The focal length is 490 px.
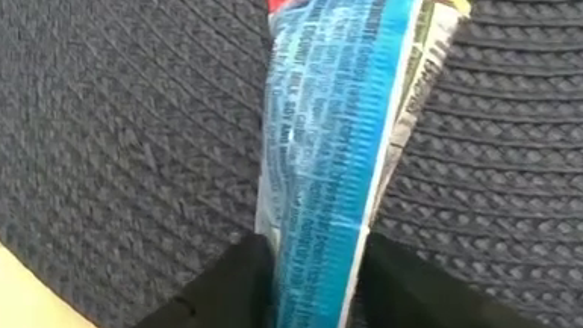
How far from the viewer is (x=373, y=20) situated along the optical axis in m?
0.082

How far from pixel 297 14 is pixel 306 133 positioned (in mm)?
24

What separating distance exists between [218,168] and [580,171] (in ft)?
0.252

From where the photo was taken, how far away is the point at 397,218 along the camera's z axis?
108mm

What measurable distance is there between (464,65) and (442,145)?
1.7 cm

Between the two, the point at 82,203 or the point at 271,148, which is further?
the point at 82,203

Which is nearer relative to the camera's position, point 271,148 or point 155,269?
point 271,148

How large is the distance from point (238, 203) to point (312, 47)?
4.3cm

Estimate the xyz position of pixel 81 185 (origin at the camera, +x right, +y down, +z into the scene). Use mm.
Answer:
(-51, 5, 117)

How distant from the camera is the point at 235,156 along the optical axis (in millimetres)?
112

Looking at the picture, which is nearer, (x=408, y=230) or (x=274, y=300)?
(x=274, y=300)

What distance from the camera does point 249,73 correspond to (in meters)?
0.111

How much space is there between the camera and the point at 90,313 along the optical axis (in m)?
0.117

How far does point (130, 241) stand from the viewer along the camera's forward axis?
0.115 m

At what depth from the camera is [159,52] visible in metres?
0.114

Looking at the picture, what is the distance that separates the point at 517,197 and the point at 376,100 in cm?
4.6

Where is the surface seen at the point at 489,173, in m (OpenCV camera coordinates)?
(0.042, 0.002, 0.106)

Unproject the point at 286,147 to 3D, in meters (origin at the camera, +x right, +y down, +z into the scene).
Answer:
(-0.001, -0.003, 0.085)

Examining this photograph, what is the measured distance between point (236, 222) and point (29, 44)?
6.8 centimetres

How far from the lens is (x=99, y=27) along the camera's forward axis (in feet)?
0.379

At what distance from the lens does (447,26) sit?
10.2cm
